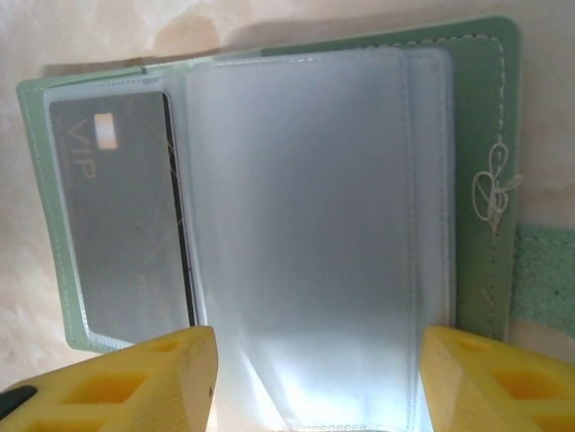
which way would the loaded card at (119, 223) have to go, left or right, to be in the middle of the frame horizontally?
a) left b) right
b) right
Which way — right or left — should the gripper move to back off from the card holder at (481, 104)?
a) left b) right
a) left
Depth relative to the camera, the loaded card at (119, 223) vs the card holder at (481, 104): closer or farther?
a) closer b) farther
b) farther
